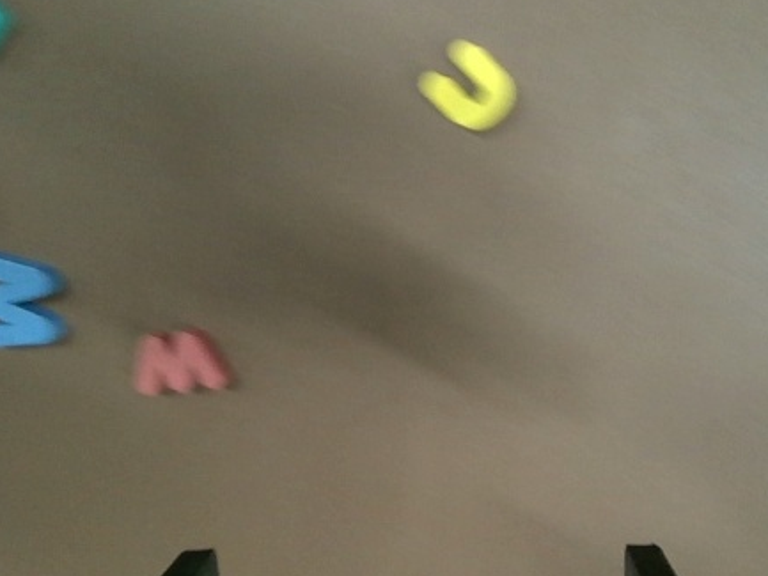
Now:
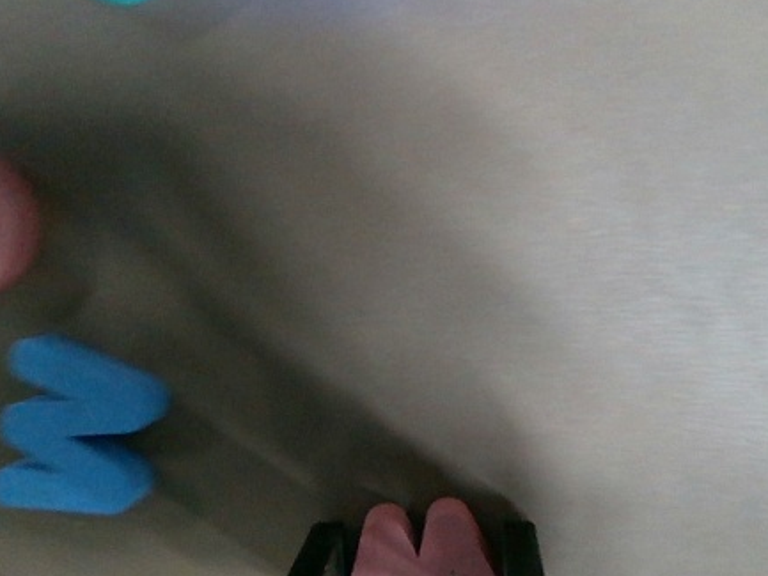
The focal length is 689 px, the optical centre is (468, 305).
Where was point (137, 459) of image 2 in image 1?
[50, 311]
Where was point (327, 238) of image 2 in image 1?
[114, 168]
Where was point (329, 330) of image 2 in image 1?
[129, 219]
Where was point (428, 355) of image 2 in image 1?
[184, 223]
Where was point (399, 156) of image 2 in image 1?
[138, 114]
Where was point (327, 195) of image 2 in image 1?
[107, 144]
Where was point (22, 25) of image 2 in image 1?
out of view
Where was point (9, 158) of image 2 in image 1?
out of view
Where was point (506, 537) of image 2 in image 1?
on the gripper
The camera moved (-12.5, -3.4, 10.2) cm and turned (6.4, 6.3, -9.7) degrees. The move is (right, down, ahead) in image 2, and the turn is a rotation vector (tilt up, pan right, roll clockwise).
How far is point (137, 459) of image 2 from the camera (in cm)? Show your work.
In image 1: (50, 311)
Lens distortion: small
Without the rotation = (50, 311) rotated by (-6.4, -6.3, 9.7) degrees = (-63, 308)
Shift in x = -63 - 137 = -200 px
Pixels from centre = -63 - 468 = -531 px
Depth = (focal length * move right - pixels from centre * move ahead) / shift = (689 * (-12.5) - (-531) * 10.2) / (-200) = (-8612.5 - (-5416.2)) / (-200) = -3196.3 / (-200) = 16.0 cm
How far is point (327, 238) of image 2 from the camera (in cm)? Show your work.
In image 1: (114, 168)
Lens distortion: small
Without the rotation = (114, 168) rotated by (-6.4, -6.3, 9.7) degrees = (45, 174)
Shift in x = 45 - 327 = -282 px
Pixels from centre = 45 - 468 = -423 px
Depth = (focal length * move right - pixels from centre * move ahead) / shift = (689 * (-12.5) - (-423) * 10.2) / (-282) = (-8612.5 - (-4314.6)) / (-282) = -4297.9 / (-282) = 15.2 cm
